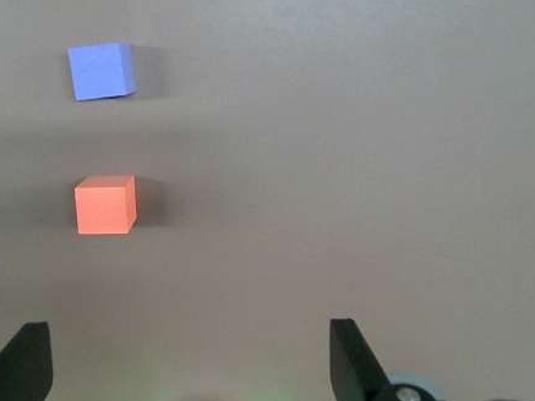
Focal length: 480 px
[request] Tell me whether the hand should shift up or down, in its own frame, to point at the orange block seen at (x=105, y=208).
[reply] Go down.
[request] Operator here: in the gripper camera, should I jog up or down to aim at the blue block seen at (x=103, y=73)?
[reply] It's up.
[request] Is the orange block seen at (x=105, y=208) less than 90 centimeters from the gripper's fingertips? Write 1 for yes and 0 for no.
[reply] 1
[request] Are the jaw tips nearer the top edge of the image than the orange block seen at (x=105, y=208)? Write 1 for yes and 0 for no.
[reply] 0.
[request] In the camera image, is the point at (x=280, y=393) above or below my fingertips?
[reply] In the camera image, the point at (x=280, y=393) is below the fingertips.
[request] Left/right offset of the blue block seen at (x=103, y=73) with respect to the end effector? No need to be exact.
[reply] About 12 centimeters to the left.
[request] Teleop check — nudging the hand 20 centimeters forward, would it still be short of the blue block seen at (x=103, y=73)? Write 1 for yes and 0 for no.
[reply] 1
